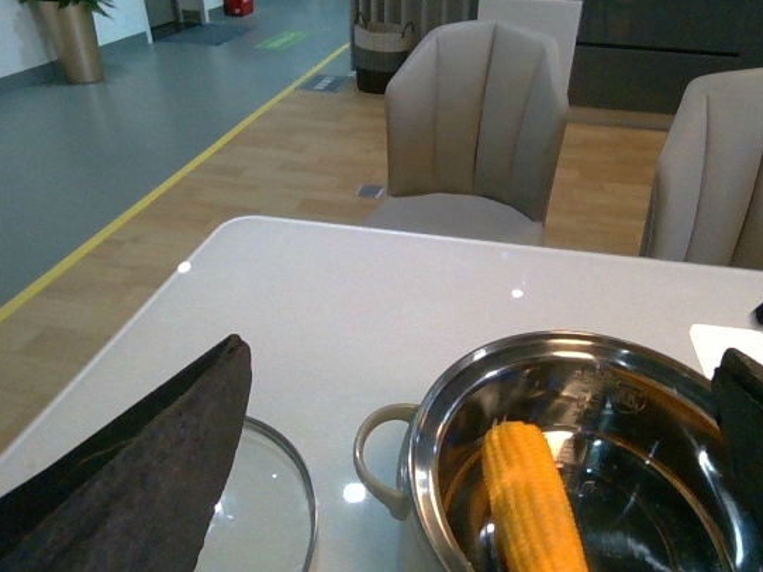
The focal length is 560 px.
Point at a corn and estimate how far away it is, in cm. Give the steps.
Pixel: (528, 495)
Opposite edges: (492, 513), (565, 490)
Apparent size = sqrt((565 - 492)^2 + (513 - 490)^2) = 77 px
Actual size ≈ 4.7 cm
Distance from the camera = focal length * actual size / apparent size = 560 * 4.7 / 77 = 34.2 cm
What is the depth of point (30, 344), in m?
1.712
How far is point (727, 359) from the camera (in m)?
0.098
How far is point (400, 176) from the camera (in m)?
1.563
